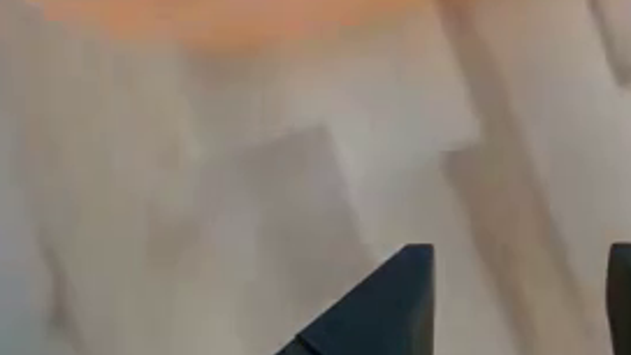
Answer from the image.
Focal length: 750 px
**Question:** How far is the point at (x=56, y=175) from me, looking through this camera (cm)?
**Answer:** 24.5 cm.

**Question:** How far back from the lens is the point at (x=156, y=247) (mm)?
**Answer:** 239 mm.

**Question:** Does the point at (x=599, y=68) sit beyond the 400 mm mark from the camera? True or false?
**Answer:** False.

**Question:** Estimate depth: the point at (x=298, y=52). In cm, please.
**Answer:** 23.3 cm.

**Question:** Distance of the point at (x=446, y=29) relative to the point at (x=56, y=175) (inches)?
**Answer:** 4.9 in.

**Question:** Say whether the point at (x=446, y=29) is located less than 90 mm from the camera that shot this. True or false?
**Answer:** False.

